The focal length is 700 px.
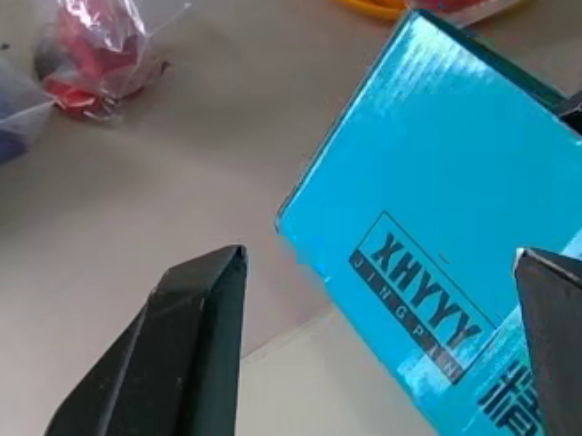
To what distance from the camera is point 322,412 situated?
0.26m

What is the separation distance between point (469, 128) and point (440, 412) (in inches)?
3.22

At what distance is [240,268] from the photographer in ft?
0.34

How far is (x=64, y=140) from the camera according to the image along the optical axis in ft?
1.24

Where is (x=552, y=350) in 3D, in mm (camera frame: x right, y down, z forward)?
(34, 17, 88)

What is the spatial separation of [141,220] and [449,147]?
0.18 meters

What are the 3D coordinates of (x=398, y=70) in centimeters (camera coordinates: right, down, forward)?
(3.3, -4.5, 21.2)

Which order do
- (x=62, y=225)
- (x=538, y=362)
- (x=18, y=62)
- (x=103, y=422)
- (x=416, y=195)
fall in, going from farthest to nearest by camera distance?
(x=18, y=62)
(x=62, y=225)
(x=416, y=195)
(x=538, y=362)
(x=103, y=422)

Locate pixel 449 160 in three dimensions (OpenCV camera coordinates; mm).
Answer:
(45, -16, 197)

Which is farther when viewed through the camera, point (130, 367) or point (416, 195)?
point (416, 195)

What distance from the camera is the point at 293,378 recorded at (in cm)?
26.7

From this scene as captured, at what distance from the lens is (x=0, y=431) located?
0.857 ft

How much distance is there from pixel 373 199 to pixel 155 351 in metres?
0.15

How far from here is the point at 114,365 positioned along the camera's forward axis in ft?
0.23

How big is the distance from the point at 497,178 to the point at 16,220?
24.1cm

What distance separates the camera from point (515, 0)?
41.3 cm

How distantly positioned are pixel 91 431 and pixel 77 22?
0.31 m

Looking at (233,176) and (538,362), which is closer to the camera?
(538,362)

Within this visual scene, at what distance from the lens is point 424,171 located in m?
0.20

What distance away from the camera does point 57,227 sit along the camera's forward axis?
33.5cm

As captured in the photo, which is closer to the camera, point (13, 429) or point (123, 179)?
point (13, 429)

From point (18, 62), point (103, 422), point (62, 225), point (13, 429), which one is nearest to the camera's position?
point (103, 422)
